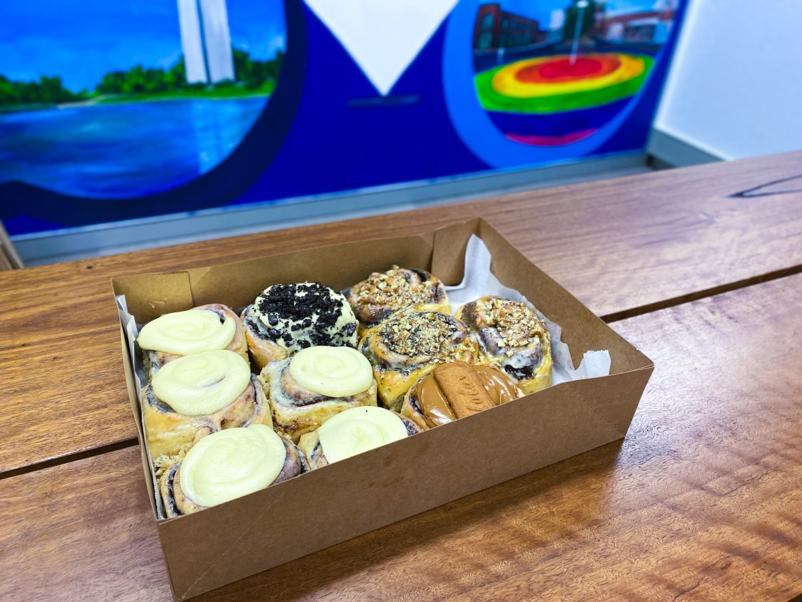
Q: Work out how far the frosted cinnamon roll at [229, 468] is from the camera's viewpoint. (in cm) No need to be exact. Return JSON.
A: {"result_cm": 48}
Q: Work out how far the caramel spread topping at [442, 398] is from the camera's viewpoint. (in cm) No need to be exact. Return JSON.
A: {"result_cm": 56}
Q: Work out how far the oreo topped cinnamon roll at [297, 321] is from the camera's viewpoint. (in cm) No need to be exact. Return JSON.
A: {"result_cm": 63}
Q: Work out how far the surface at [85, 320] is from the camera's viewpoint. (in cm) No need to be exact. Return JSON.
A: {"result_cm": 68}
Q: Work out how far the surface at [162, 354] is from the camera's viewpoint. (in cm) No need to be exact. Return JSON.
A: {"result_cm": 59}
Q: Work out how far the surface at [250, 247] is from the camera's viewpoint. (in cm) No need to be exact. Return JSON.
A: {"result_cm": 80}
